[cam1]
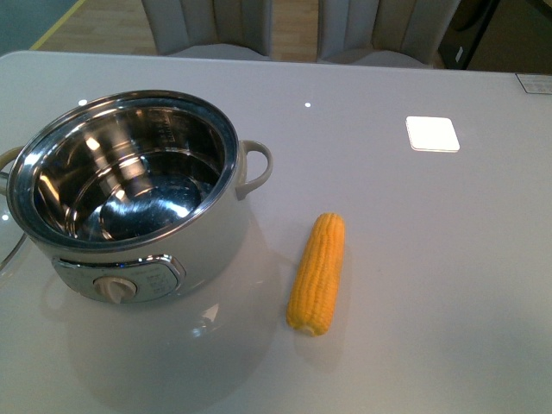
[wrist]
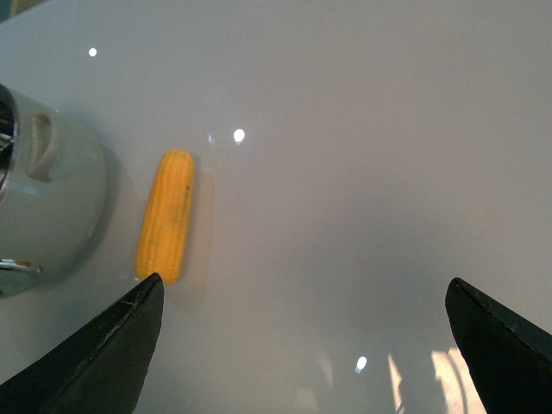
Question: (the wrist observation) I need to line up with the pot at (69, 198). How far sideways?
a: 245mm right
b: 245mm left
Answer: b

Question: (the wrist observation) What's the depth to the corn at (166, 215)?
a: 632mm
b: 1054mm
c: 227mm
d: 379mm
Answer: d

